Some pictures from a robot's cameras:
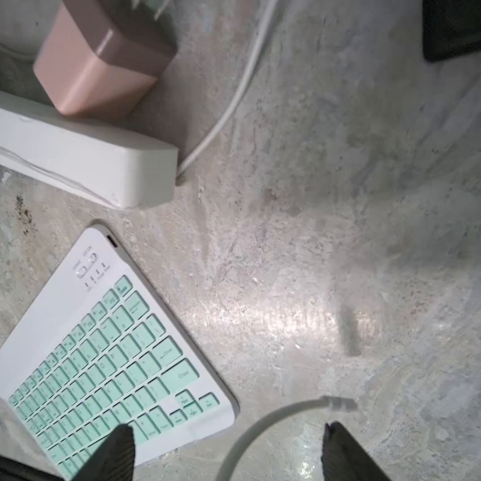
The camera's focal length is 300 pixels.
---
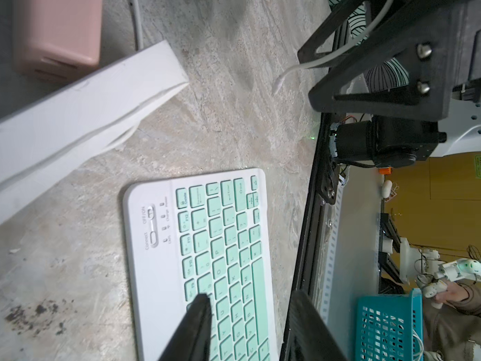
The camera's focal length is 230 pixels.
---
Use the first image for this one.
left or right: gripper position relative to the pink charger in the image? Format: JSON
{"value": "right"}
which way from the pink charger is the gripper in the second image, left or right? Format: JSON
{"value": "right"}
